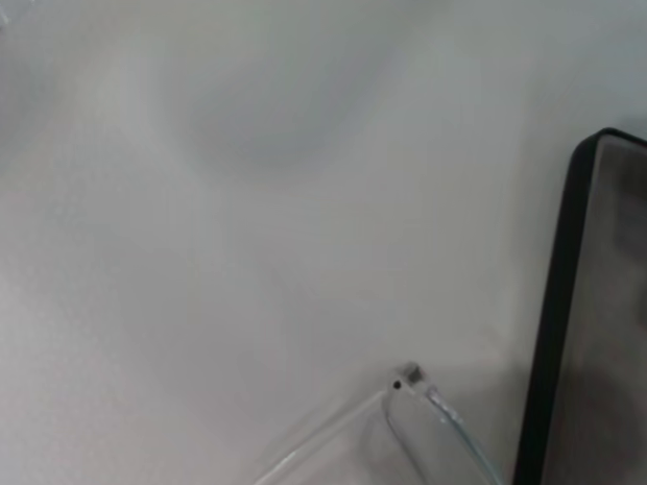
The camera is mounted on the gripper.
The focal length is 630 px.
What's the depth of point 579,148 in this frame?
Approx. 26.0 cm.
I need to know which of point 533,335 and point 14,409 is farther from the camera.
Point 533,335.
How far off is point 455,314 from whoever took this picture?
Approx. 23.8 cm.
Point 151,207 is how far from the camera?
Approx. 21.7 cm.
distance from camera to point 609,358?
Approx. 24.0 cm.
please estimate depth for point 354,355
Approx. 22.6 cm.
